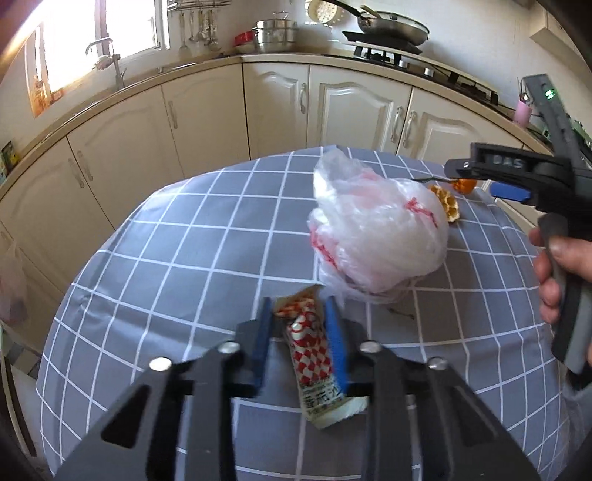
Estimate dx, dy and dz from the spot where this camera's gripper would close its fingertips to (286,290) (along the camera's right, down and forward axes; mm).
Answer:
(-7, -9, 5)

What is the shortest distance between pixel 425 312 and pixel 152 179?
1077mm

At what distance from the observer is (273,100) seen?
2.963 ft

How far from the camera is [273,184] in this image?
0.658 feet

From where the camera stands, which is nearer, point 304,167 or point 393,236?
point 393,236

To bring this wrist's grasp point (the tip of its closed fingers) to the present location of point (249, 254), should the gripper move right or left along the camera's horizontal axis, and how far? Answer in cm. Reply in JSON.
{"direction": "left", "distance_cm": 3.3}

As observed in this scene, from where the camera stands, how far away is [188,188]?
20.0 centimetres

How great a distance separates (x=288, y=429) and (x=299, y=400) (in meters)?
0.02

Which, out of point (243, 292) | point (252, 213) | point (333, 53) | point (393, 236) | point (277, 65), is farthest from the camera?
point (333, 53)

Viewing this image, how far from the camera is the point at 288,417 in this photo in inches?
3.52

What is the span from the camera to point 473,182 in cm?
18.6

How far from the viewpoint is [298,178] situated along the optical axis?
0.680 ft

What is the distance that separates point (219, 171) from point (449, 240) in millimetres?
227

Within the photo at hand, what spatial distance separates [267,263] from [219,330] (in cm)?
5.3

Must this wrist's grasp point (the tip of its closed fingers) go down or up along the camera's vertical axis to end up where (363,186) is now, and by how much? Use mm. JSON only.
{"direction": "up", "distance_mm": 68}

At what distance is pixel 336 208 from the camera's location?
0.10 m

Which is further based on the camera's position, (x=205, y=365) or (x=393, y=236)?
(x=393, y=236)

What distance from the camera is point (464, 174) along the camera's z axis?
152 millimetres

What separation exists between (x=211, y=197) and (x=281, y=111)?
36.90 inches

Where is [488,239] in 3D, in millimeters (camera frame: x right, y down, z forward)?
(186, -8, 164)

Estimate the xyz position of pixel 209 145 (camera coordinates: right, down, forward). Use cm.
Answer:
(-44.2, -50.7, 99.8)

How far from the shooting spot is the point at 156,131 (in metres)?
0.73

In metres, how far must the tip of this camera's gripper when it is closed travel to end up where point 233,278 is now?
0.04

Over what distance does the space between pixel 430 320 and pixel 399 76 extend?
752 mm

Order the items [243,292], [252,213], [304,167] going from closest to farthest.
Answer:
[243,292] → [252,213] → [304,167]

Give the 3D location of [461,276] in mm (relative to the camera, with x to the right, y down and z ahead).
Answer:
(125, 22, 140)
